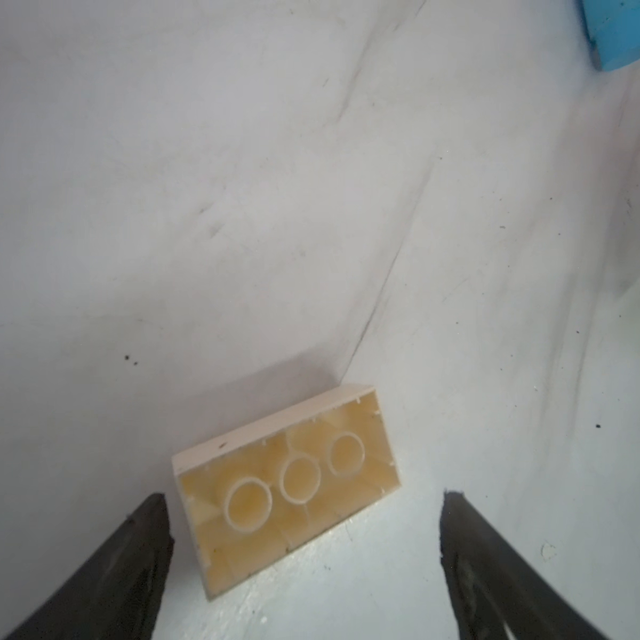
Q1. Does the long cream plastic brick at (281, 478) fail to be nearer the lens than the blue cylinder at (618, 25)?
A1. No

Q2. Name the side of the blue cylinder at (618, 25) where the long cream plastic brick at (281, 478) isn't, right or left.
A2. Right

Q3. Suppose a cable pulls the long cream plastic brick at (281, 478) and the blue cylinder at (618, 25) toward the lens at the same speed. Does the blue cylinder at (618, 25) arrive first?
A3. No

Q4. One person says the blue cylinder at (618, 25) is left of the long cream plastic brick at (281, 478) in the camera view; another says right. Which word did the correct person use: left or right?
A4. Right

